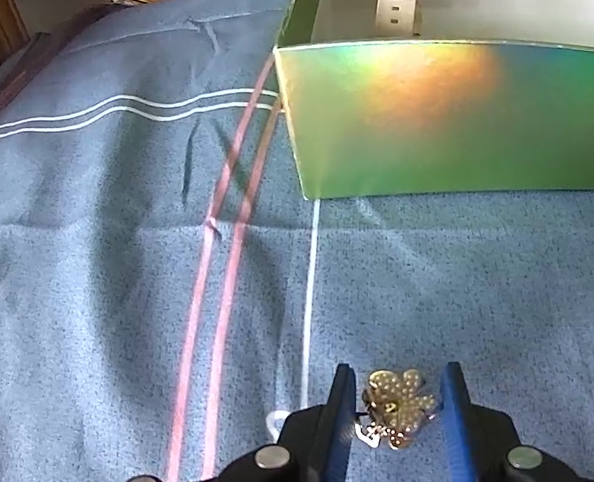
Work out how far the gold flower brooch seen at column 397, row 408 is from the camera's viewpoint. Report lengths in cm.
12.0 cm
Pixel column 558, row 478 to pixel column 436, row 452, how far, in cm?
6.1 cm
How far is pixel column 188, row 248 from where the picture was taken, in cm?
18.4 cm
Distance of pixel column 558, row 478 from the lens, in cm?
5.9 cm
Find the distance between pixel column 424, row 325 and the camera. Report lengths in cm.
14.3 cm
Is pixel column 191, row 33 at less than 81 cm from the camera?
Yes
